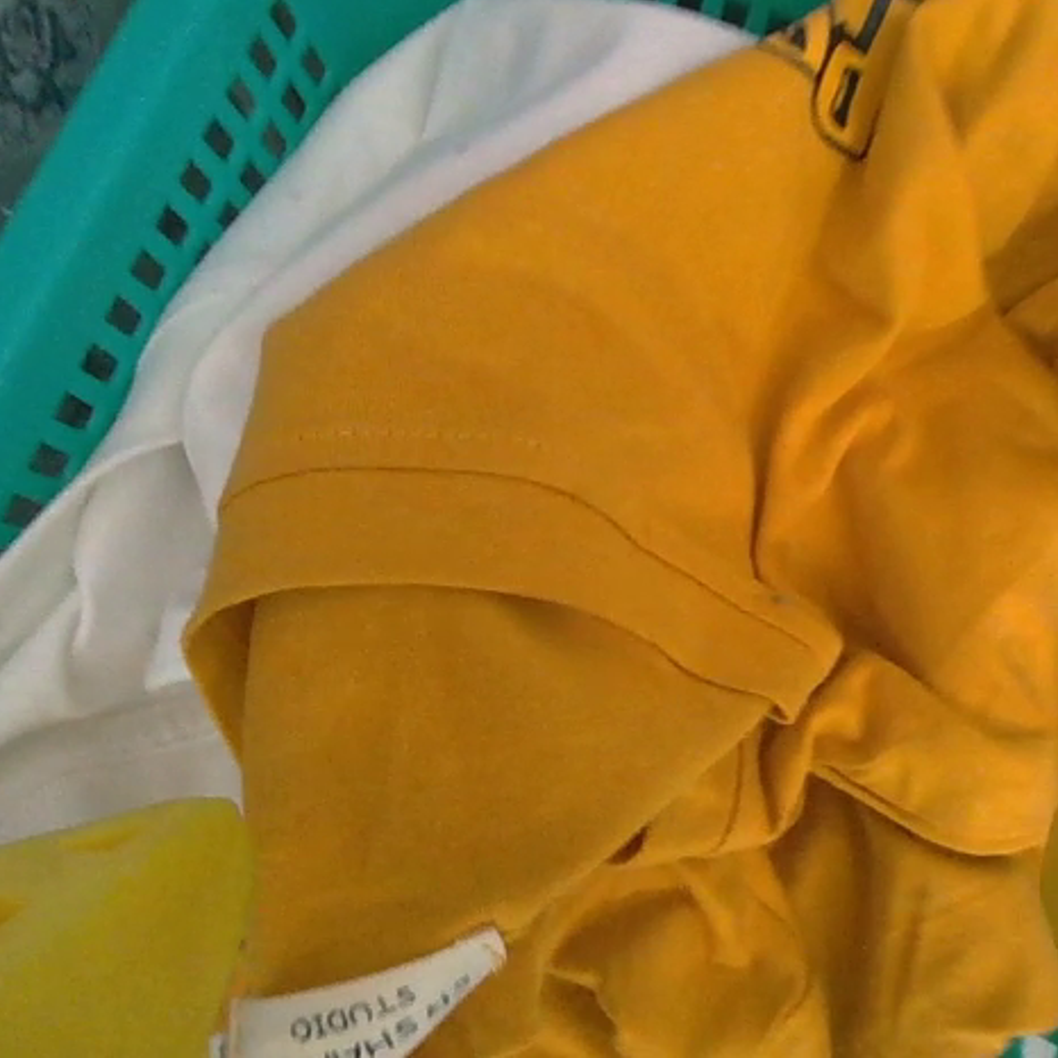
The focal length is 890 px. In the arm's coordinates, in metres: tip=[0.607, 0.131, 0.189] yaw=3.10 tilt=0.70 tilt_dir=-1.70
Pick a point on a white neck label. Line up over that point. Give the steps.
White neck label: pixel (362, 1002)
Where the gripper would land: (629, 824)
Offset right in the picture ~ -0.032 m
Offset up in the picture ~ -0.019 m
Picture right, in the arm's axes = (cos(yaw), sin(yaw)) = (cos(3.10), sin(3.10)) = (-0.999, 0.042)
Picture up, in the arm's axes = (-sin(yaw), cos(yaw)) = (-0.042, -0.999)
Move = offset right * picture right + offset up * picture up = -0.032 * (-0.999, 0.042) + (-0.019) * (-0.042, -0.999) = (0.033, 0.018) m
New position = tip + move = (0.607, 0.131) + (0.033, 0.018) = (0.640, 0.149) m
Distance to move = sqrt(0.033**2 + 0.018**2) = 0.038 m
Lined up to begin with (within 0.02 m)? 0.038 >= 0.02, so no
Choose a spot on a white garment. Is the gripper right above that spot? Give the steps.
White garment: pixel (148, 539)
Where the gripper would land: (629, 824)
Offset right in the picture ~ -0.084 m
Offset up in the picture ~ 0.046 m
Picture right, in the arm's axes = (cos(yaw), sin(yaw)) = (cos(3.10), sin(3.10)) = (-0.999, 0.042)
Picture up, in the arm's axes = (-sin(yaw), cos(yaw)) = (-0.042, -0.999)
Move = offset right * picture right + offset up * picture up = -0.084 * (-0.999, 0.042) + 0.046 * (-0.042, -0.999) = (0.082, -0.049) m
New position = tip + move = (0.607, 0.131) + (0.082, -0.049) = (0.689, 0.082) m
Distance to move = sqrt(0.082**2 + (-0.049)**2) = 0.096 m
Lined up (within 0.02 m)? 0.096 >= 0.02, so no
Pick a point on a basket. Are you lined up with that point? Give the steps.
Basket: pixel (148, 173)
Where the gripper would land: (629, 824)
Offset right in the picture ~ -0.090 m
Offset up in the picture ~ 0.114 m
Picture right, in the arm's axes = (cos(yaw), sin(yaw)) = (cos(3.10), sin(3.10)) = (-0.999, 0.042)
Picture up, in the arm's axes = (-sin(yaw), cos(yaw)) = (-0.042, -0.999)
Move = offset right * picture right + offset up * picture up = -0.090 * (-0.999, 0.042) + 0.114 * (-0.042, -0.999) = (0.085, -0.118) m
New position = tip + move = (0.607, 0.131) + (0.085, -0.118) = (0.692, 0.013) m
Distance to move = sqrt(0.085**2 + (-0.118)**2) = 0.145 m
Lined up (within 0.02 m)? 0.145 >= 0.02, so no
